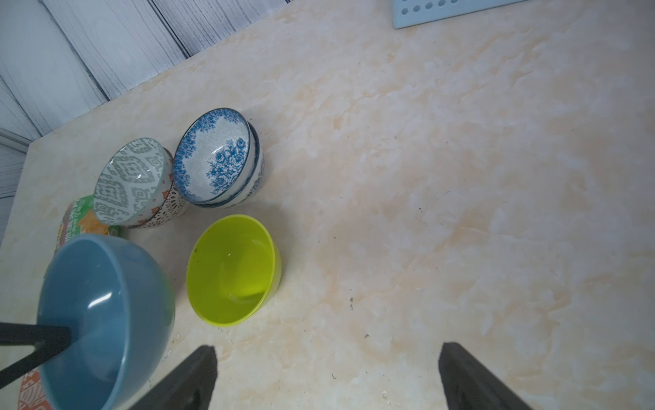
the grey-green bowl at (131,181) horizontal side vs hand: Left.
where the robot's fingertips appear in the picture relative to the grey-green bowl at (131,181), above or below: Below.
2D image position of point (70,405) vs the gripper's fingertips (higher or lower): Lower.
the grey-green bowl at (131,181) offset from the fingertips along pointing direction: 25 cm.
